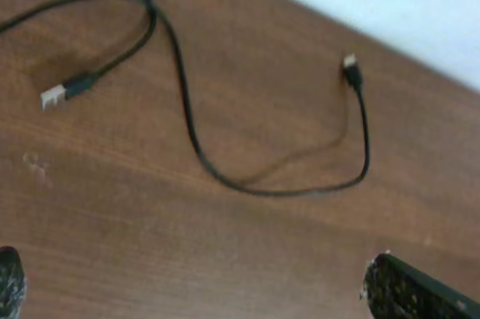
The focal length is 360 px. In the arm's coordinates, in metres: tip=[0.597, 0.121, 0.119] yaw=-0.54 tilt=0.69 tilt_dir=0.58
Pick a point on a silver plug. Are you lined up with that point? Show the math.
Silver plug: at (55, 95)
Where the gripper would land, going straight down: (129, 230)
Offset right in the picture ≈ -0.045 m
Offset up in the picture ≈ 0.075 m
Picture right, in the arm's axes = (cos(yaw), sin(yaw)) = (cos(-0.54), sin(-0.54)) = (0.858, -0.514)
Picture up, in the arm's axes = (-sin(yaw), cos(yaw)) = (0.514, 0.858)
Move = offset right × picture right + offset up × picture up = -0.045 × (0.858, -0.514) + 0.075 × (0.514, 0.858) = (0.000, 0.087) m
Target = tip + move = (0.597, 0.121) + (0.000, 0.087) = (0.597, 0.208) m
Length of the move = √(0.000² + 0.087²) = 0.087 m
Lined up (within 0.02 m)? 0.087 ≥ 0.02, so no
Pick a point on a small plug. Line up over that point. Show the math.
Small plug: at (352, 68)
Where the gripper would land, going straight down: (129, 230)
Offset right in the picture ≈ 0.162 m
Offset up in the picture ≈ 0.118 m
Picture right, in the arm's axes = (cos(yaw), sin(yaw)) = (cos(-0.54), sin(-0.54)) = (0.858, -0.514)
Picture up, in the arm's axes = (-sin(yaw), cos(yaw)) = (0.514, 0.858)
Move = offset right × picture right + offset up × picture up = 0.162 × (0.858, -0.514) + 0.118 × (0.514, 0.858) = (0.200, 0.018) m
Target = tip + move = (0.597, 0.121) + (0.200, 0.018) = (0.797, 0.139) m
Length of the move = √(0.200² + 0.018²) = 0.201 m
Already lined up (within 0.02 m)? 0.201 ≥ 0.02, so no
